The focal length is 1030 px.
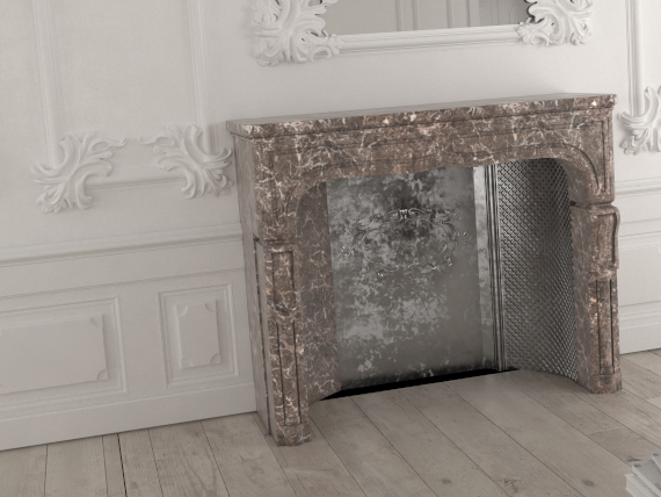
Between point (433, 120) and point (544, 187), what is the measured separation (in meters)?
0.80

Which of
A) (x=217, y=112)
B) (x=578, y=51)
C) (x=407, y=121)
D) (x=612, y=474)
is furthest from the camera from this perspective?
(x=578, y=51)

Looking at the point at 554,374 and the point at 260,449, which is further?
the point at 554,374

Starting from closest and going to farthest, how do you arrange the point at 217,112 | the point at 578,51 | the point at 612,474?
1. the point at 612,474
2. the point at 217,112
3. the point at 578,51

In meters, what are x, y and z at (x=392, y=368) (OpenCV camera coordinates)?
(0.28, 0.54, 4.66)

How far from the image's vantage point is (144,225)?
4185mm

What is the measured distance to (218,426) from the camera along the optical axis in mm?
4266

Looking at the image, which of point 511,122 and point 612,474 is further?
point 511,122

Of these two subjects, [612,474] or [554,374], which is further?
[554,374]

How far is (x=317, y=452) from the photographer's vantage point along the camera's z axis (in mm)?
3910

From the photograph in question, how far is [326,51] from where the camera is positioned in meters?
4.23

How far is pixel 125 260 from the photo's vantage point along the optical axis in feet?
13.7

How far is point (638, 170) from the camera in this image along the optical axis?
469cm

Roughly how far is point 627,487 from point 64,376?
92.7 inches

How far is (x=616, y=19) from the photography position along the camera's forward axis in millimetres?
4549

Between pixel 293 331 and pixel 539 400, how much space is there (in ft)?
3.64

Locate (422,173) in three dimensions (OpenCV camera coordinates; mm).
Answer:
(412, -335, 4555)

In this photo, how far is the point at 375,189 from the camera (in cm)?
451

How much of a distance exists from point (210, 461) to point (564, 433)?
1.34 metres

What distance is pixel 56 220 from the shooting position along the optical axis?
4094mm

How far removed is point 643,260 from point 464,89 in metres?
1.19

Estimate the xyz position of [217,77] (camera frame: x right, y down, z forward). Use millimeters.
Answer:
(-461, -698, 4159)

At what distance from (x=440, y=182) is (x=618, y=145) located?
0.85m
